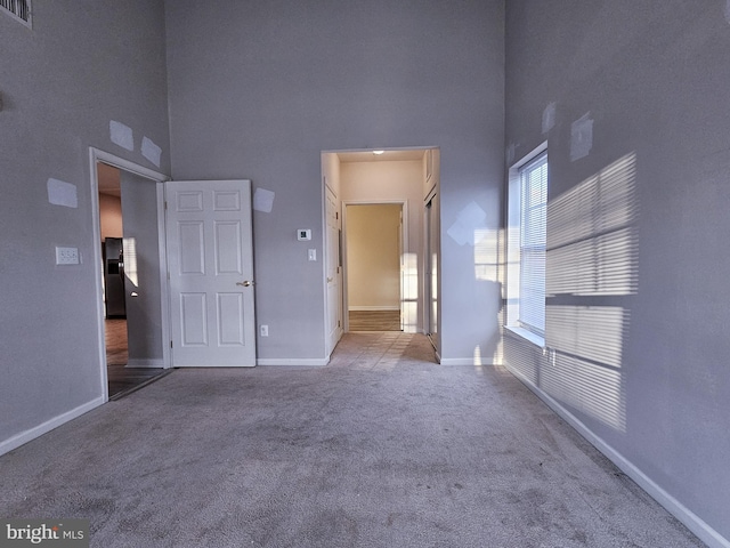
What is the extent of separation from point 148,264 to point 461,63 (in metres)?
3.88

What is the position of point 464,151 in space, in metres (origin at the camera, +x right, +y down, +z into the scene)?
(1.03, -1.26, 3.61)

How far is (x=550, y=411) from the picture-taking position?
8.46 ft

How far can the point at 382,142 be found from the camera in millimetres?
3645

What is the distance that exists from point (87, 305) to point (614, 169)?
12.1 feet

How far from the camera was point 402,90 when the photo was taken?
3611 millimetres

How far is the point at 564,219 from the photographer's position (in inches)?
97.7

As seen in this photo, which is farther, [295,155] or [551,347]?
[295,155]

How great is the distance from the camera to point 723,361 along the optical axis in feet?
4.35

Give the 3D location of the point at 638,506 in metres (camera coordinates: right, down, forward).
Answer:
(1.24, 1.05, 1.59)

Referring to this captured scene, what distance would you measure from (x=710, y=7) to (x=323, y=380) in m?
3.34

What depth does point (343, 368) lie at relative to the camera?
146 inches

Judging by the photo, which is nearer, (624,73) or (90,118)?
(624,73)

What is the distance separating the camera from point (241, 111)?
373 cm

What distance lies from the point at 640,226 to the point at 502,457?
142 centimetres

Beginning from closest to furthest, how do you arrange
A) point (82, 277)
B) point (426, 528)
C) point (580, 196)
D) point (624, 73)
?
point (426, 528) < point (624, 73) < point (580, 196) < point (82, 277)

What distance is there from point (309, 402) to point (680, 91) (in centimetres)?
287

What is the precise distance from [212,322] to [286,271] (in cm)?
96

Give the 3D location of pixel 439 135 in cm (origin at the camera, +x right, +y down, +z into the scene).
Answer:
(77, -143, 362)

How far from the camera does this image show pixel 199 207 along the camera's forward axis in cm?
369

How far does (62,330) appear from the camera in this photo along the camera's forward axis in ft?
8.20

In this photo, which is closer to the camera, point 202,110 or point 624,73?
point 624,73

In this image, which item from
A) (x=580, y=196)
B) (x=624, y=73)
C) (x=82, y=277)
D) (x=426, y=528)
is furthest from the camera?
(x=82, y=277)
